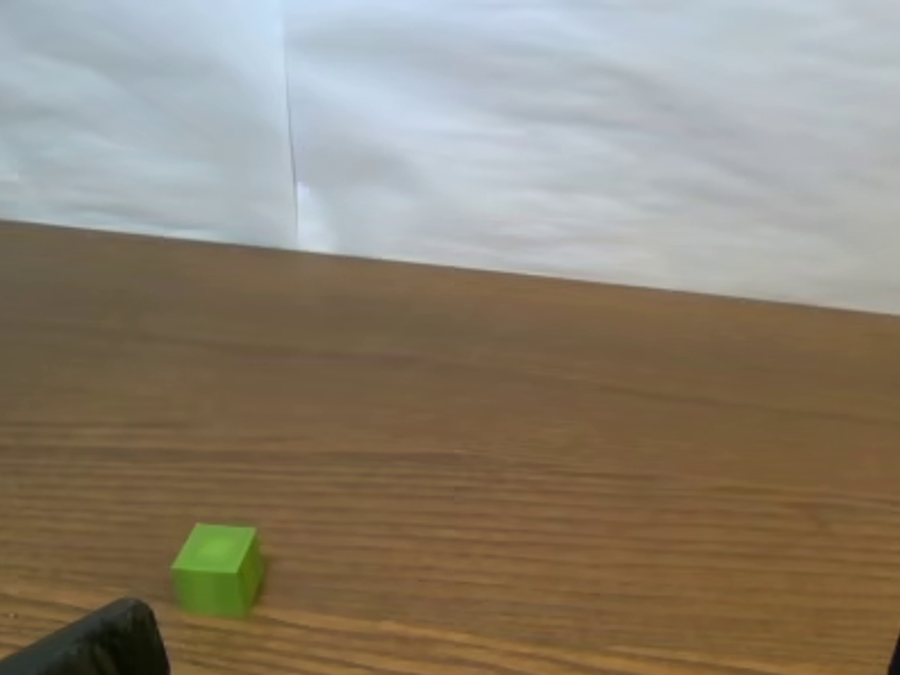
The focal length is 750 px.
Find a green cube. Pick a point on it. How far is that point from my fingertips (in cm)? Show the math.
Where the fingertips would meet: pixel (526, 645), depth ≈ 9.9 cm
Green cube: pixel (221, 564), depth ≈ 30.1 cm
Forward = object depth − fingertip depth = 30.1 − 9.9 = 20.2 cm
Right of the fingertips ≈ -12.3 cm
Down from the fingertips ≈ 3.0 cm
Distance = √(forward² + right² + down²) = √(20.2² + (-12.3)² + 3.0²) = 23.8 cm
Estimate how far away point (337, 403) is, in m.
0.449
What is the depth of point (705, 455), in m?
0.437
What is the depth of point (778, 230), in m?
0.597
